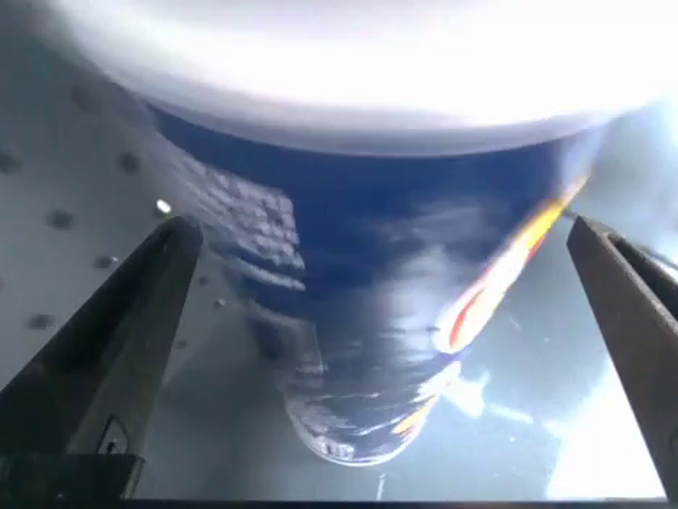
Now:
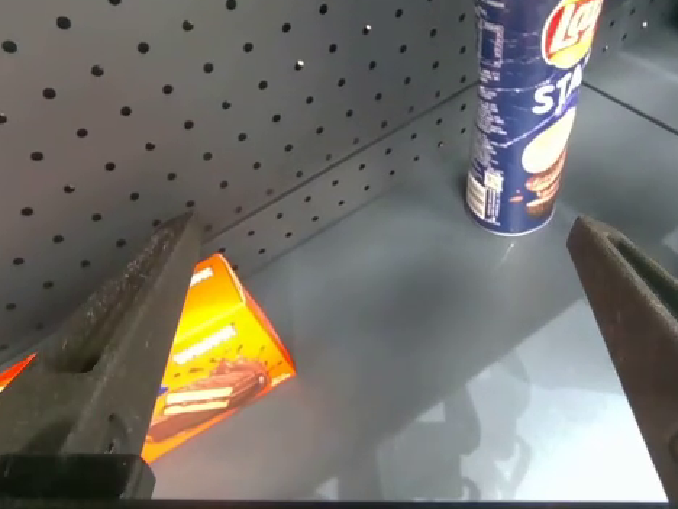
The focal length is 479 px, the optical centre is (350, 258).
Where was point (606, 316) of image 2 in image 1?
on the gripper
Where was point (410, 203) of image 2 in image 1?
[174, 430]
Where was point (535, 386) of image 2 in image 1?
out of view
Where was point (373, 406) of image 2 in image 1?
out of view
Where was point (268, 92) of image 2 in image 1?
out of view
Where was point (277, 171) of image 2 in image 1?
out of view
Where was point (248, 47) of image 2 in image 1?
out of view
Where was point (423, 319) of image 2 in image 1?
out of view
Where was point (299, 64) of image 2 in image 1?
out of view
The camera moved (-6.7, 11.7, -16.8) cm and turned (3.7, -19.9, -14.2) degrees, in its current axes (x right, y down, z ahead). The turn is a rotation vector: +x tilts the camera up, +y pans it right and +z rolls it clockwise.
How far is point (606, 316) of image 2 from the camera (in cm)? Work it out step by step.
In image 1: it moves with the camera, so can't triangulate
Depth ≈ 10.0 cm
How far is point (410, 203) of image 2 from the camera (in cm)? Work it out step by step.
In image 1: (174, 430)
Lens distortion: small
Without the rotation = (174, 430) rotated by (-3.7, 19.9, 14.2) degrees = (307, 425)
Shift in y = 425 - 203 = 222 px
Pixels from centre = 425 - 258 = 167 px
Depth = (focal length × move down - pixels from centre × move ahead) / shift = (479 × 11.7 - 167 × (-16.8)) / 222 = (5604.3 - (-2805.6)) / 222 = 8409.9 / 222 = 37.9 cm
